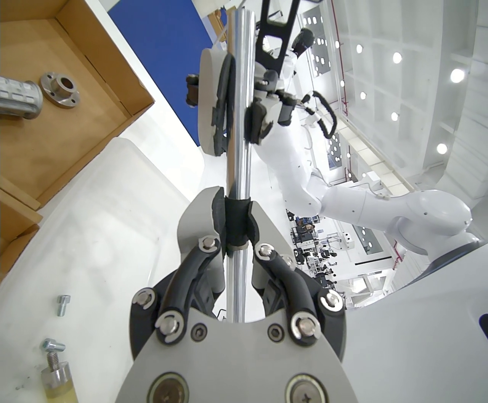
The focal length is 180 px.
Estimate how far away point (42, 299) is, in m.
0.174
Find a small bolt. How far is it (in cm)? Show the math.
Pixel: (63, 305)
Edge pixels: (63, 294), (63, 316)
Size in the image = 316 - 294 = 22 px
Actual size ≈ 2.3 cm
Distance from the camera = focal length · actual size / size in the image = 180 · 2.3 / 22 = 18.8 cm
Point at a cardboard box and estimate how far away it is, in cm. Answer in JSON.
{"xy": [95, 87], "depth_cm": 32.0}
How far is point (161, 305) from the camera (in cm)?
6.6
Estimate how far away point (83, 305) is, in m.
0.208
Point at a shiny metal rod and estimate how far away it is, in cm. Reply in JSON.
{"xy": [241, 176], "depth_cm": 12.1}
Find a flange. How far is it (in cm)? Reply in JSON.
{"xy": [59, 89], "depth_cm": 23.7}
